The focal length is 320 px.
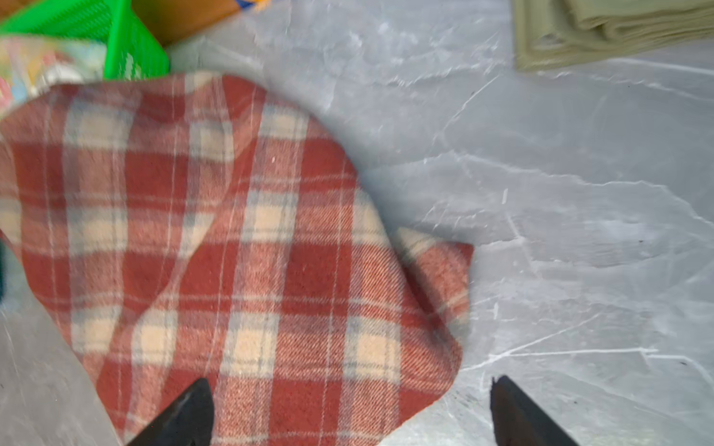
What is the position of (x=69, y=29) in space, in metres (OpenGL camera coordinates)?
(-0.378, 0.240, -0.409)

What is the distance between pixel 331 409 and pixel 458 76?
28.1cm

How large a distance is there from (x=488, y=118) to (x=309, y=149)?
0.517 ft

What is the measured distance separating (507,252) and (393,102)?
0.166 meters

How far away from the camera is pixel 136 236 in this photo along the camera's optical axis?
30.0cm

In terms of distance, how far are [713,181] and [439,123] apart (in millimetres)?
188

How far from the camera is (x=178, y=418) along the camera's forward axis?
78mm

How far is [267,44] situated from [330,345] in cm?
33.4

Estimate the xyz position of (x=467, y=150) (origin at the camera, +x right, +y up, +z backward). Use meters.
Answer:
(0.094, 0.059, -0.278)

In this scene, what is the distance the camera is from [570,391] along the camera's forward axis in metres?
0.221

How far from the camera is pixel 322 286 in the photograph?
0.809 ft

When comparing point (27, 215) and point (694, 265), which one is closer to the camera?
point (694, 265)

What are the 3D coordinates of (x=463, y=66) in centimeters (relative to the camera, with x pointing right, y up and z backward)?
(9.8, 13.6, -29.6)

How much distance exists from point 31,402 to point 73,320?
0.180m

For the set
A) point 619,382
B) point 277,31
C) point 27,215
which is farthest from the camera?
point 277,31

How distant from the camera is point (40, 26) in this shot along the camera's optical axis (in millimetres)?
402

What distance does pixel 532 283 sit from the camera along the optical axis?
24.1 centimetres

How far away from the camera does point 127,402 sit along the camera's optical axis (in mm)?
270

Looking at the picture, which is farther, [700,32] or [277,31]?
[277,31]

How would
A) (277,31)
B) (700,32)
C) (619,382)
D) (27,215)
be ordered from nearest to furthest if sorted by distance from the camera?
1. (619,382)
2. (700,32)
3. (27,215)
4. (277,31)

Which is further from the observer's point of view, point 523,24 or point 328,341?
point 523,24

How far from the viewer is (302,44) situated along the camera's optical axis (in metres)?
0.366

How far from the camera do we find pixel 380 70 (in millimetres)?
325
